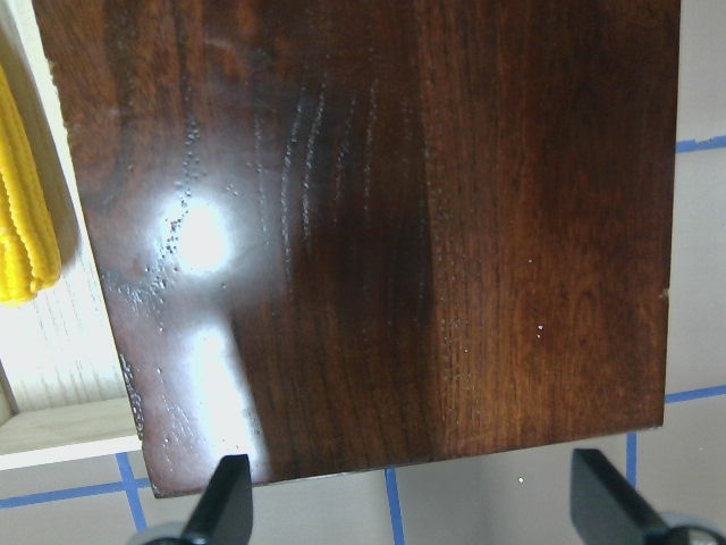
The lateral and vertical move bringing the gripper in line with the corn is 19 centimeters to the left and 6 centimeters up.
